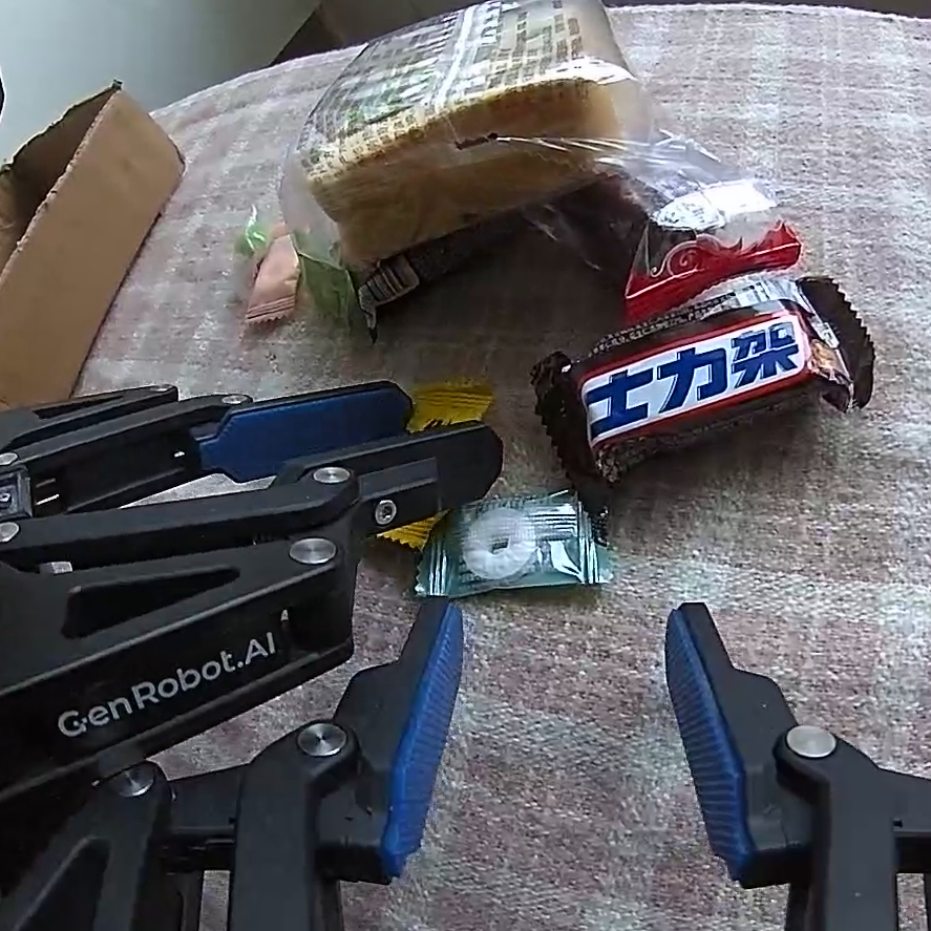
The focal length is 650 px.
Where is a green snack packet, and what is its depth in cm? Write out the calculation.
Pixel: (501, 542)
Edge pixels: (507, 496), (515, 588)
Apparent size = sqrt((515 - 507)^2 + (588 - 496)^2) = 92 px
True size ≈ 2.2 cm
Depth = focal length * true size / apparent size = 650 * 2.2 / 92 = 15.5 cm
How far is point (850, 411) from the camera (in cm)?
14.3
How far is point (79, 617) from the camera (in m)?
0.067
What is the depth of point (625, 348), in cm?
14.3
